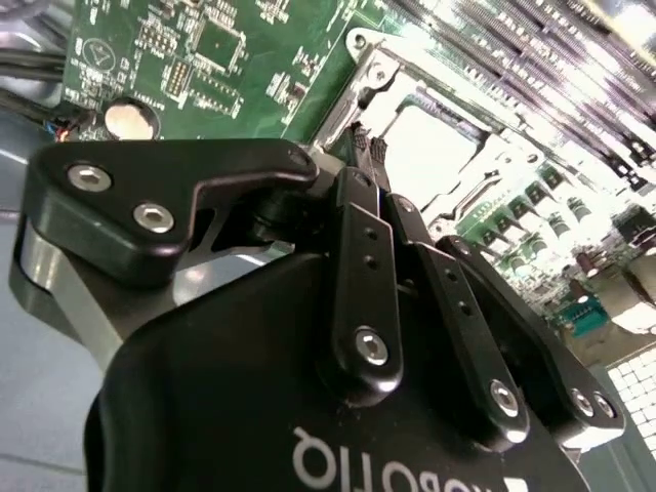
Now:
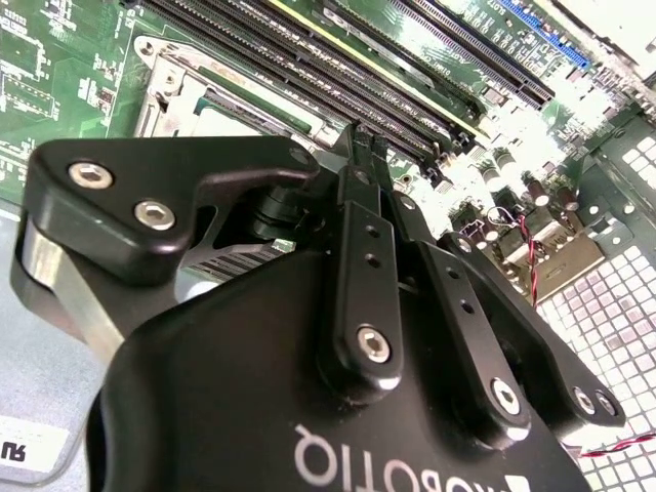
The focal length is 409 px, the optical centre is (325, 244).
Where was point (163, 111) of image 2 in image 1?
[362, 108]
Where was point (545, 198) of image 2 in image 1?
out of view
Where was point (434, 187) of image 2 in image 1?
[634, 189]
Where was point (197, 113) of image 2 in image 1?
[398, 111]
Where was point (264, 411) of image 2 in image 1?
on the gripper
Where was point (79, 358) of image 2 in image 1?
hidden
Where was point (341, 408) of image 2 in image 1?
on the gripper
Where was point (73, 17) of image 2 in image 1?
[288, 9]
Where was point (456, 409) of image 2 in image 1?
on the gripper
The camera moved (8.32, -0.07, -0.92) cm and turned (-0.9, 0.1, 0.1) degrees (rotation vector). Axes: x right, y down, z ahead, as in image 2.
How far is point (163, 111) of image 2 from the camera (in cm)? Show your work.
In image 1: (362, 108)
Lens distortion: small
Corrected for the turn = (362, 108) rotated by (0.9, -0.1, -0.1) degrees = (361, 101)
Parallax in x = 361 − 163 = 198 px
Pixels from centre = 361 − 325 = 36 px
Depth = (focal length × move right − pixels from centre × move ahead) / parallax = (409 × 8.32 − 36 × (-0.92)) / 198 = (3402.88 − (-33.12)) / 198 = 3436 / 198 = 17.4 cm
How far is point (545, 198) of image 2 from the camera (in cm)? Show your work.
In image 1: out of view, so can't triangulate
Depth by eye ≈ 19.0 cm
